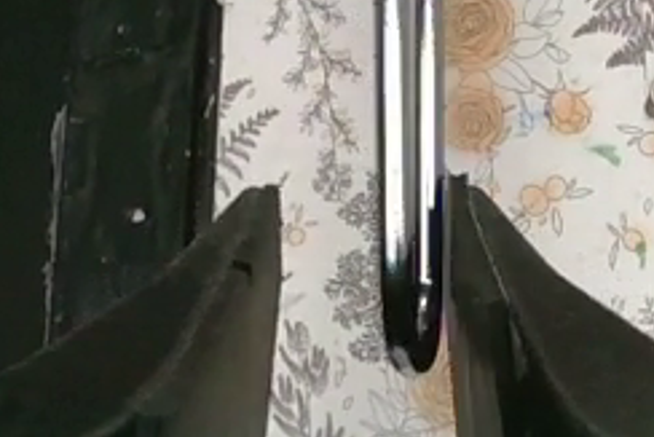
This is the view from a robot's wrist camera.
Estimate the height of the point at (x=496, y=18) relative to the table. Measured up from the table, the point at (x=496, y=18) is at 0.0 centimeters.
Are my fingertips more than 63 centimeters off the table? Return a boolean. False.
